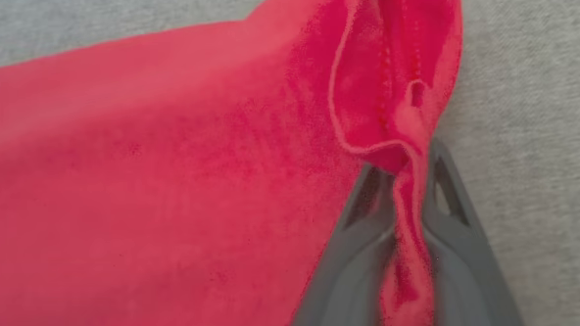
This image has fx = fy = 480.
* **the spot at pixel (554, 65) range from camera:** 0.114 m
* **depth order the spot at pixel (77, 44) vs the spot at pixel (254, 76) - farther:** the spot at pixel (77, 44)
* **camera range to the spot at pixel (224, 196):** 0.128 m
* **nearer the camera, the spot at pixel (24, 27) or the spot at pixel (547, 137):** the spot at pixel (547, 137)
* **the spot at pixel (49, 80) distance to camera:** 0.160 m
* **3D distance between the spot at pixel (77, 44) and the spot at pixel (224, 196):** 0.082 m
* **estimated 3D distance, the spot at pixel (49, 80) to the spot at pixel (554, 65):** 0.145 m
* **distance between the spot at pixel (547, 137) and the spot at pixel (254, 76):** 0.075 m
